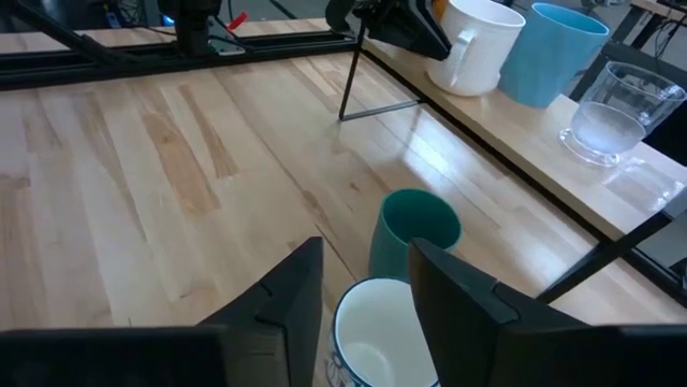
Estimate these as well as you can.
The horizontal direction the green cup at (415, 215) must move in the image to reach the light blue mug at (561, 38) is right.
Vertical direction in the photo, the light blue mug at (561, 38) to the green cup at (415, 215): down.
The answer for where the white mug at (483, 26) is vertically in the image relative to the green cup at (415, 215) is up.
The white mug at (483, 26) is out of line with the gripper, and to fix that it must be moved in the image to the left.
